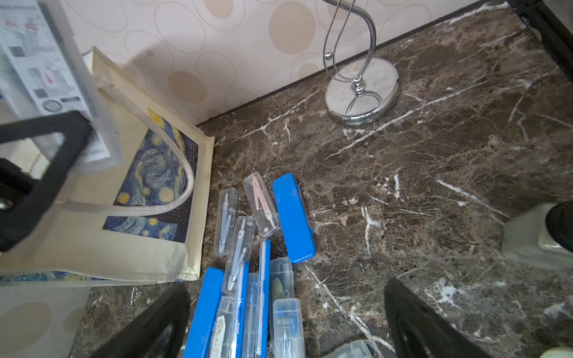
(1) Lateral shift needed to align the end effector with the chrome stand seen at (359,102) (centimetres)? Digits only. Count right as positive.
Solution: +13.9
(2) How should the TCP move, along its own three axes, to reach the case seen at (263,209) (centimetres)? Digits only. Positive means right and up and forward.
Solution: (-4.7, -15.0, +27.9)
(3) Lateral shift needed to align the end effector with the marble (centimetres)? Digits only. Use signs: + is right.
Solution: +19.8
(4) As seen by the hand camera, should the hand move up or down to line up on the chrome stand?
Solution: up
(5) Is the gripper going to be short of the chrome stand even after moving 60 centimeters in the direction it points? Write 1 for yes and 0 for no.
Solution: 0
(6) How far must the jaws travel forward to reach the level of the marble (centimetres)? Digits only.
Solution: 21.2
